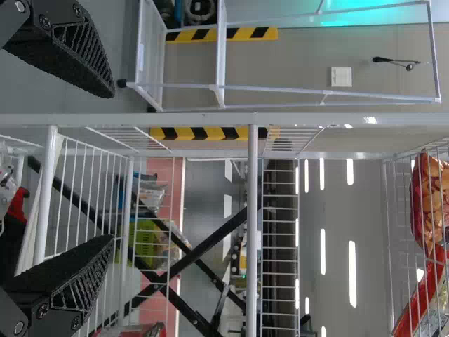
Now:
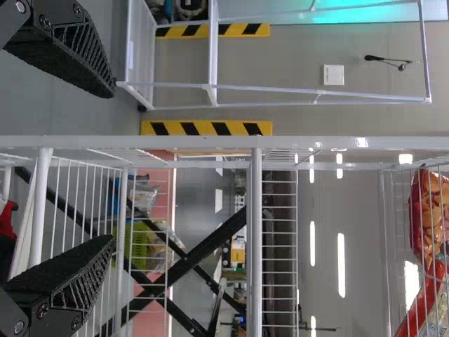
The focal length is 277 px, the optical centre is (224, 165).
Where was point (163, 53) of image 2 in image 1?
[172, 56]
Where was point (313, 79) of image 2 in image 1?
[321, 82]
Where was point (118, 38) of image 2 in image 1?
[129, 43]
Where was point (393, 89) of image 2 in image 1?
[403, 90]
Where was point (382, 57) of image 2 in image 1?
[390, 59]
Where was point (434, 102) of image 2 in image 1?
[444, 103]
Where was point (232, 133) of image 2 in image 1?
[239, 134]
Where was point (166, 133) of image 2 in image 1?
[175, 134]
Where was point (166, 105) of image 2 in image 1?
[175, 107]
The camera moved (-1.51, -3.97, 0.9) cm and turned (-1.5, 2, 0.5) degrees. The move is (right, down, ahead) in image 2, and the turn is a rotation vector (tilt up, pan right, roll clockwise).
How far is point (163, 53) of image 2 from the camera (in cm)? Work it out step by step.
Match in image 1: (172, 56)
Lens distortion: small
With the camera's turn undone = (172, 56) rotated by (1.5, -2, -0.5) degrees = (160, 47)
Shift in y = 47 − 53 = -6 px, too small to triangulate
Depth ≈ 174.2 cm
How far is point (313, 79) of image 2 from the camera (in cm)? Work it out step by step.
Match in image 1: (321, 82)
Lens distortion: small
With the camera's turn undone = (321, 82) rotated by (1.5, -2, -0.5) degrees = (310, 74)
Shift in y = 74 − 79 = -5 px, too small to triangulate
Depth ≈ 161.2 cm
